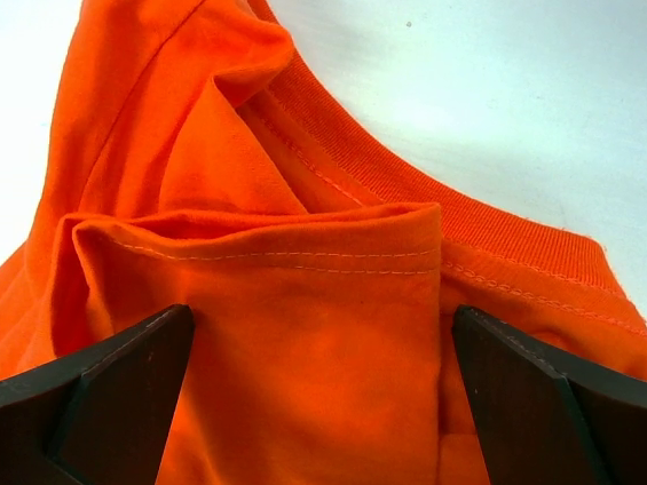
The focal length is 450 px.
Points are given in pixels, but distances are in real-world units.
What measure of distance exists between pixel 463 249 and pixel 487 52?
7.8 centimetres

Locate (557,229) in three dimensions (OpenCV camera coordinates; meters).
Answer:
(0.072, -0.004, 0.139)

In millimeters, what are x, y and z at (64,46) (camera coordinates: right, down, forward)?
(-113, -86, 196)

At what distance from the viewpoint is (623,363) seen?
0.123m

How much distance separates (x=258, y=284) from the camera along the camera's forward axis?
134mm

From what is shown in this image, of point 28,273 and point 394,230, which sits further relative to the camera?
point 28,273

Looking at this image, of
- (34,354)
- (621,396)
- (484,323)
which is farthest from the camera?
(34,354)

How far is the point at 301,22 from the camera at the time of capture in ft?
0.578

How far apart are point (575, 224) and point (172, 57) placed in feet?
0.485

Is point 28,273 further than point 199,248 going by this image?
Yes

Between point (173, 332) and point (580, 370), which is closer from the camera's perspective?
point (580, 370)

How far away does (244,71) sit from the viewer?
0.150 metres

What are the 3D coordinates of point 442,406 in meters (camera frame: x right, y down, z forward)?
(0.035, 0.048, 0.130)

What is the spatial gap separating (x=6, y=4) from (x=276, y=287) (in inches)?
7.57

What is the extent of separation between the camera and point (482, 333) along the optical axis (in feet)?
0.392

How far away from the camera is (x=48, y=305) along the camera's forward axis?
0.140 m

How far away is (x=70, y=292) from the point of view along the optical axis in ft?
0.472

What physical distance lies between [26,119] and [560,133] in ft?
0.707

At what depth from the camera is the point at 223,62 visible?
15.5 cm

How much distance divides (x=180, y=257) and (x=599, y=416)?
11.1 centimetres

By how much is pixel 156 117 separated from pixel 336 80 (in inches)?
2.62

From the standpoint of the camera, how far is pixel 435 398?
127mm

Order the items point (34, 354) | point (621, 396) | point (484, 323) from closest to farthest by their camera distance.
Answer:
point (621, 396)
point (484, 323)
point (34, 354)
